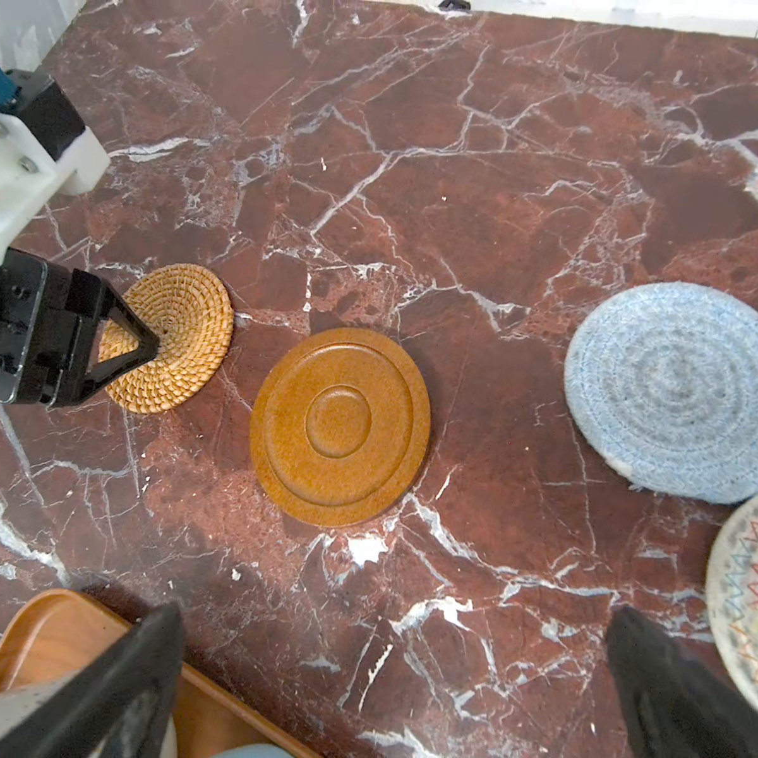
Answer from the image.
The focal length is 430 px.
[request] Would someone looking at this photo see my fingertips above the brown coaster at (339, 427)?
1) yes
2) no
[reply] 2
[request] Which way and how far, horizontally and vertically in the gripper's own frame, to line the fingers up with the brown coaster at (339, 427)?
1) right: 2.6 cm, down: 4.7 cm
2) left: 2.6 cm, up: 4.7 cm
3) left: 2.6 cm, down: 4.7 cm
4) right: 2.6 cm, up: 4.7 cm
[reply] 3
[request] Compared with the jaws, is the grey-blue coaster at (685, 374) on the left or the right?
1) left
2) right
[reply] 2
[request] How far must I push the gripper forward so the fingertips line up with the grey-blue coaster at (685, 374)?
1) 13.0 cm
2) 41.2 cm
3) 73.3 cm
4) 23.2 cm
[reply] 1
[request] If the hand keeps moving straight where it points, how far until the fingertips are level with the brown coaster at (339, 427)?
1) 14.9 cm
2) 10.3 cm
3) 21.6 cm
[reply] 1
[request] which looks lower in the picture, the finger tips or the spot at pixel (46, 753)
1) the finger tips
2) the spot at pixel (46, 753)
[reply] 2
